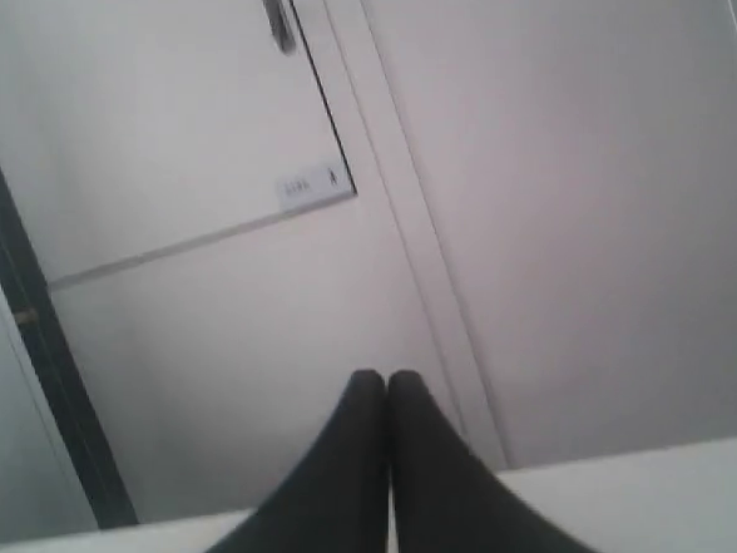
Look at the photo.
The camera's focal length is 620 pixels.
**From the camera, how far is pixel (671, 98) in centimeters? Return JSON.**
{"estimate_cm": 91.7}

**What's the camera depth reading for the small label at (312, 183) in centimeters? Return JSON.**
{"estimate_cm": 101.0}

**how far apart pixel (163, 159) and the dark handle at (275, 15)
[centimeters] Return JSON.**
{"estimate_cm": 30.2}

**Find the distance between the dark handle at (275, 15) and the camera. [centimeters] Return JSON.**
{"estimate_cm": 95.5}

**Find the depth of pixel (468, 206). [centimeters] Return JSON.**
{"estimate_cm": 99.8}

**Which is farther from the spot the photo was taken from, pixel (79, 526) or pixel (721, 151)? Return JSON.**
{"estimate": "pixel (79, 526)"}

